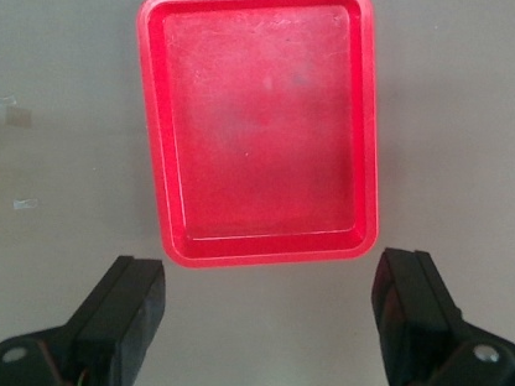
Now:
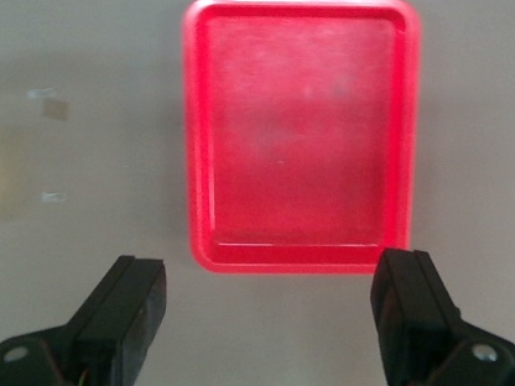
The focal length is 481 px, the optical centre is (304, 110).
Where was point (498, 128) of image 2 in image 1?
[460, 106]
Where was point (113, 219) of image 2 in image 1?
[86, 222]
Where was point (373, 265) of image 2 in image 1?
[345, 250]
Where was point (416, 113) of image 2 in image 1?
[378, 96]
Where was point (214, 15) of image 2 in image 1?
[168, 12]
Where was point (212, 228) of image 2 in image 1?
[184, 224]
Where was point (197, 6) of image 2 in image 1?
[150, 5]
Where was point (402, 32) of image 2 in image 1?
[357, 17]
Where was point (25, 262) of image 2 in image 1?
[2, 271]
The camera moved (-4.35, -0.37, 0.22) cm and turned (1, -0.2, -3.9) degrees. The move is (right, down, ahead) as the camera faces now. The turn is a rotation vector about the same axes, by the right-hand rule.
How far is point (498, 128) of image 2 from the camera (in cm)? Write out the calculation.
In image 1: (460, 106)
Lens distortion: small
Without the rotation = (460, 106) rotated by (-1, 0.2, 3.9) degrees = (462, 125)
Shift in x = 462 - 498 = -36 px
Pixels from centre = 462 - 304 = 158 px
Depth = (focal length * move right - pixels from centre * move ahead) / shift = (481 * (-4.35) - 158 * 0.22) / (-36) = (-2092.35 - 34.76) / (-36) = -2127.11 / (-36) = 59.1 cm
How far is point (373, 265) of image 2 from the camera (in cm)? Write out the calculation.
In image 1: (345, 250)
Lens distortion: small
Without the rotation = (345, 250) rotated by (-1, 0.2, 3.9) degrees = (337, 262)
Shift in x = 337 - 373 = -36 px
Pixels from centre = 337 - 304 = 33 px
Depth = (focal length * move right - pixels from centre * move ahead) / shift = (481 * (-4.35) - 33 * 0.22) / (-36) = (-2092.35 - 7.26) / (-36) = -2099.61 / (-36) = 58.3 cm
